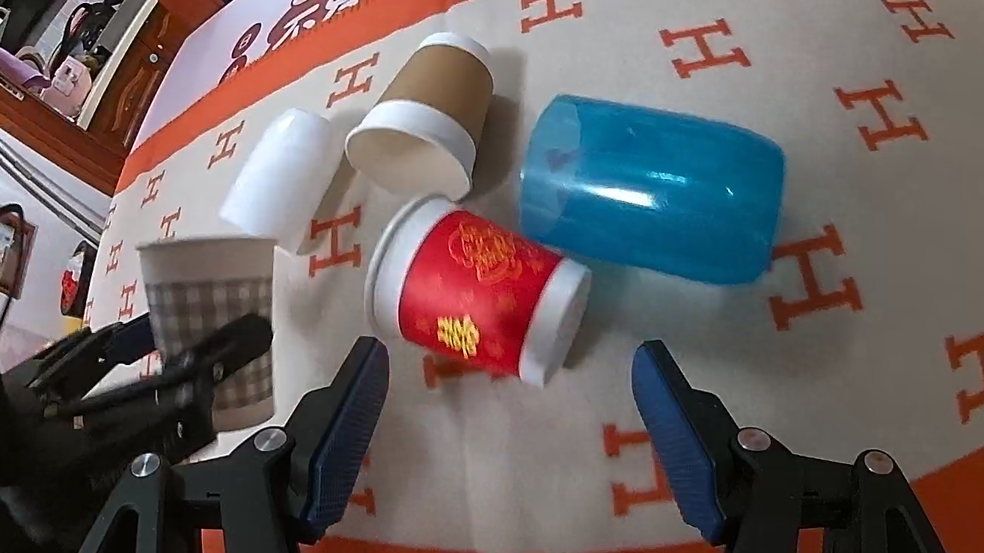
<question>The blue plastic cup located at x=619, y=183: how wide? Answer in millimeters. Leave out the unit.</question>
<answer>67</answer>
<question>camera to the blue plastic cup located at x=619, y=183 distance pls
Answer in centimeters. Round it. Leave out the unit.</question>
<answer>18</answer>
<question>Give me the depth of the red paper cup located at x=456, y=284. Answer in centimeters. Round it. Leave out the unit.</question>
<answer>18</answer>
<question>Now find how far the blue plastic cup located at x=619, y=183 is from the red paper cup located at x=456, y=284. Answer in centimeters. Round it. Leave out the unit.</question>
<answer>7</answer>
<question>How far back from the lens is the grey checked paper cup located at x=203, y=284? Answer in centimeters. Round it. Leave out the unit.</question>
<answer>16</answer>
